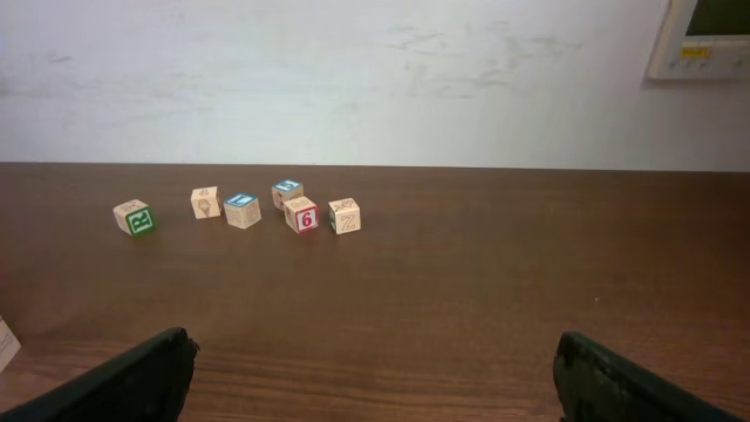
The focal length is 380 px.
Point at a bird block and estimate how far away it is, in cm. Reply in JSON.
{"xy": [300, 209], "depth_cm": 44.7}
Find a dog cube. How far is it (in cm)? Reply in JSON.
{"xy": [134, 217], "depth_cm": 44.9}
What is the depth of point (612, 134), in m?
0.584
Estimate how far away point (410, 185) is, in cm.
56.5
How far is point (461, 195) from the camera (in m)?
0.536
